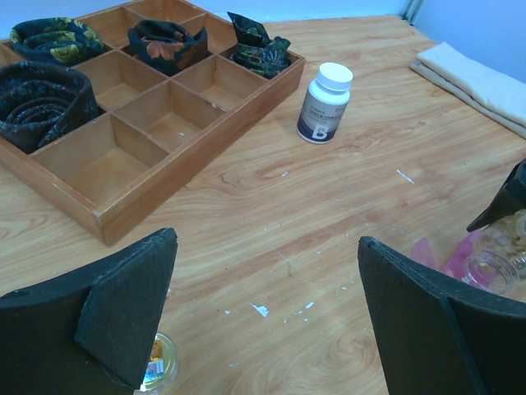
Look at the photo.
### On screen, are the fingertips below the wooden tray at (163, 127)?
Yes.

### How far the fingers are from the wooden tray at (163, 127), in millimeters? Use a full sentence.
The straight-line distance between the gripper tips and the wooden tray is 277 millimeters.

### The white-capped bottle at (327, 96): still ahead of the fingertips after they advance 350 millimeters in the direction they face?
no

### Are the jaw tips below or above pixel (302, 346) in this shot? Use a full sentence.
The jaw tips appear above pixel (302, 346) in the shot.

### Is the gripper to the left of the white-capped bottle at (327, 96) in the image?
yes

